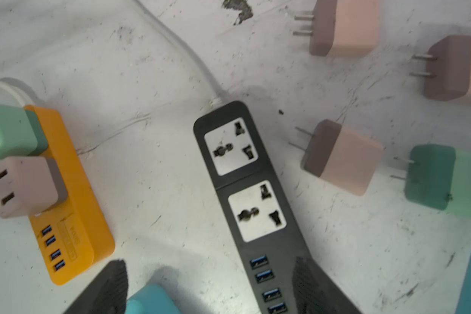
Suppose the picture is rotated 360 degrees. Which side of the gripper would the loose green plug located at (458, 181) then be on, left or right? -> Right.
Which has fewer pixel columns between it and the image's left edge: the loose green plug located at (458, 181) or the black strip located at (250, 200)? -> The black strip.
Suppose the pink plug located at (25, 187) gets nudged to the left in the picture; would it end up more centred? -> No.
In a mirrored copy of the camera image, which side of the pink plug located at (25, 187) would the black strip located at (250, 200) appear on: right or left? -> Left.
